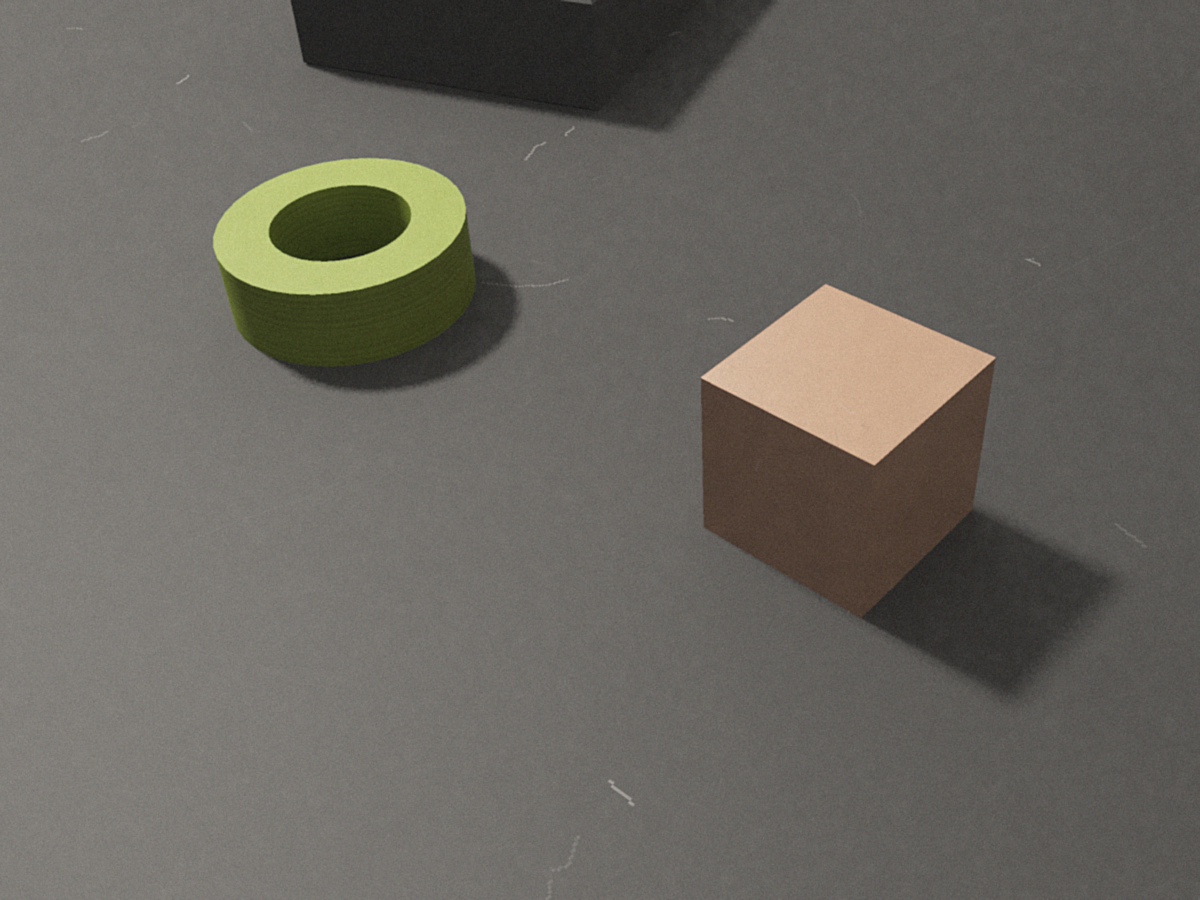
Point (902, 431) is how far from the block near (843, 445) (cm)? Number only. 1.0
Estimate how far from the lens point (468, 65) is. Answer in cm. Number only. 39.8
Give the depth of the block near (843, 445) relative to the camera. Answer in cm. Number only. 22.7
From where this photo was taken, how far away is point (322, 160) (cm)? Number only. 37.9
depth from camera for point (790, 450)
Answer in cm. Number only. 23.6
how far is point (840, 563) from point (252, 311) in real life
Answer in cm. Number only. 14.2
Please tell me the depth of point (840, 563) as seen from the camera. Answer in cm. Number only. 24.2
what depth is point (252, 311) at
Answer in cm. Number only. 30.8
